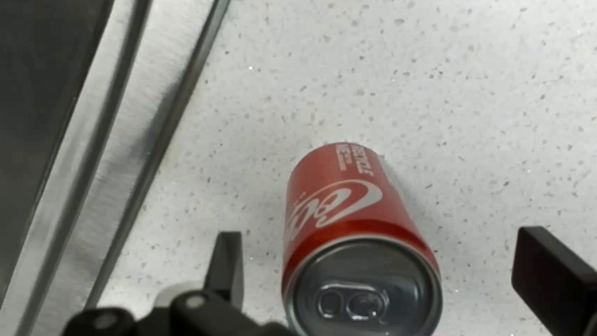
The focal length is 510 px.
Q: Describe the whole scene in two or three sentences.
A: A red Coca-Cola can stands on a pale, speckled surface between the dark fingers of a gripper. At the left, a shiny metal edge borders a dark area.
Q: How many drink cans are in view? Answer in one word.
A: One
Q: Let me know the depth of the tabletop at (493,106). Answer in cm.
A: Roughly 26.3 centimeters.
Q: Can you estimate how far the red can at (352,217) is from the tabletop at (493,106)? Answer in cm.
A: Roughly 12.5 centimeters.
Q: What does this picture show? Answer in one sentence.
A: It shows a gripper's dark fingers on either side of a red Coca-Cola can on a speckled, light-coloured surface.
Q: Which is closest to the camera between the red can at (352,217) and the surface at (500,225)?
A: The red can at (352,217).
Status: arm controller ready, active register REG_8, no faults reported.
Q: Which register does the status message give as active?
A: The active register is REG_8.
